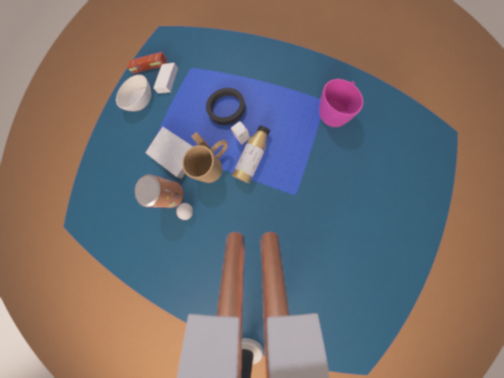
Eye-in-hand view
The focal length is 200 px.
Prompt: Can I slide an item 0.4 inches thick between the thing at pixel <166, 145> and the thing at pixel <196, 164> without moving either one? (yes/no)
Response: Yes

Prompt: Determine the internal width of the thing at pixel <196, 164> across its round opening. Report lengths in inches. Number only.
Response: 2.5

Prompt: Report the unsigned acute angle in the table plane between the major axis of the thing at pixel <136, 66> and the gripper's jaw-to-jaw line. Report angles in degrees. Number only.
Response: 4

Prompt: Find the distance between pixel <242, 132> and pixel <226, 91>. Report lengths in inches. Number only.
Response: 5.8

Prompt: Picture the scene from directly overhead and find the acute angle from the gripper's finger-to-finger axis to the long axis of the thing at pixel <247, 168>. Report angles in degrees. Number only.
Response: 65

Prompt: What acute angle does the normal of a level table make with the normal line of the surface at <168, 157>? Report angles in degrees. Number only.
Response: 0

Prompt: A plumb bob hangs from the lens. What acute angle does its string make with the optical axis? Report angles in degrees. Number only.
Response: 8

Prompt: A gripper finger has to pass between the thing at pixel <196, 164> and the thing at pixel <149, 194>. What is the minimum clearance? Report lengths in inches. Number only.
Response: 1.9

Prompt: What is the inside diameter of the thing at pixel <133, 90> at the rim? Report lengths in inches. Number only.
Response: 4.4

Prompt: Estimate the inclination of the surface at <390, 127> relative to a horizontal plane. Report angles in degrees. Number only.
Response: 0

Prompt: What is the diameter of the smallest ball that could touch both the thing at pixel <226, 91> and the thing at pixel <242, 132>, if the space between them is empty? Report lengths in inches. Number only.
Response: 1.2

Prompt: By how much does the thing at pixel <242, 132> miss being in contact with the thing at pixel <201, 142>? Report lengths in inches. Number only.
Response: 2.6

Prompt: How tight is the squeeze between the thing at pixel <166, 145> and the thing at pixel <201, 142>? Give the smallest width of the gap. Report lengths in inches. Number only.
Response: 0.5

